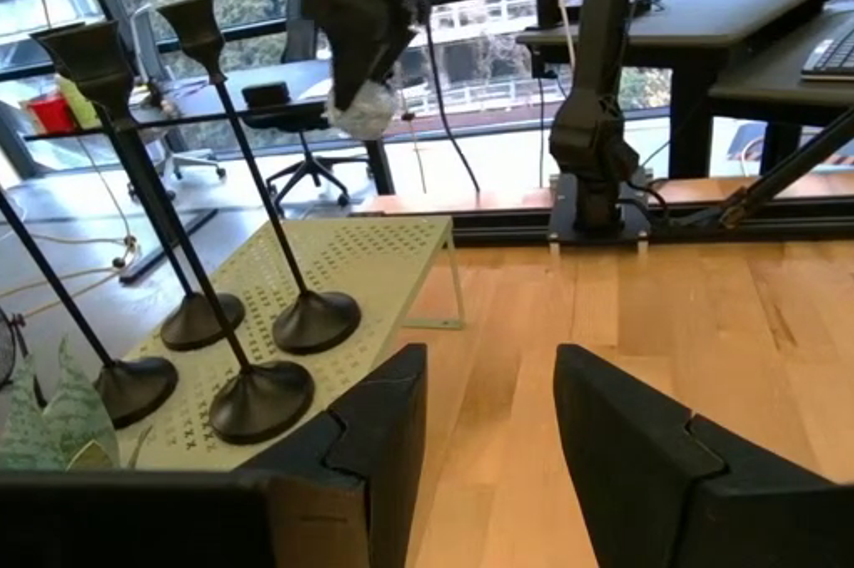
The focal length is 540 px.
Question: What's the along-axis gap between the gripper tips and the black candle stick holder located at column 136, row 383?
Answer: 23.0 cm

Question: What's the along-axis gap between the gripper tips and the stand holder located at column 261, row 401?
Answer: 19.5 cm

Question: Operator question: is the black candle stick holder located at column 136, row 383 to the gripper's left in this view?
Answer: Yes

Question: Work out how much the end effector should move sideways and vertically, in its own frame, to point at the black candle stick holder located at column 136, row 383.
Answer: Left by 22.3 cm, down by 14.6 cm

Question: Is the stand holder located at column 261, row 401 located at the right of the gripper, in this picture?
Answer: No

